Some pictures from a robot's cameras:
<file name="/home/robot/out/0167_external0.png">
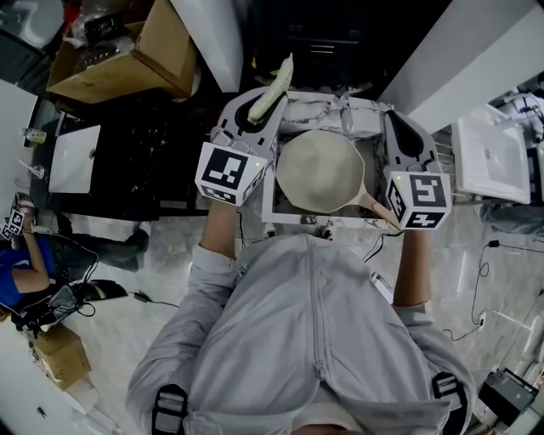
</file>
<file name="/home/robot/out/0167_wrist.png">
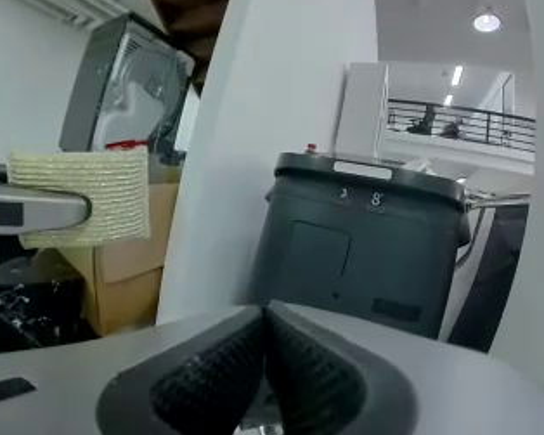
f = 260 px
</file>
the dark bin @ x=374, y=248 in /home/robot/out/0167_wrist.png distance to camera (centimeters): 63
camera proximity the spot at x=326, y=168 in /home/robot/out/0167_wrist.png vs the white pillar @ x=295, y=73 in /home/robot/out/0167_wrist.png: spot at x=326, y=168 in /home/robot/out/0167_wrist.png
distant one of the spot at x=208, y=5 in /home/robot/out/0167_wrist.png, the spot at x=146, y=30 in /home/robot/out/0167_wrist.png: spot at x=208, y=5 in /home/robot/out/0167_wrist.png
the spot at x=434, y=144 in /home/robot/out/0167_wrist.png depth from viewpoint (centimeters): 482
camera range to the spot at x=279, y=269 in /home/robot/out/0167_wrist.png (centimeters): 73
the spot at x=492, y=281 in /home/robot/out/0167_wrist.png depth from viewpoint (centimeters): 70
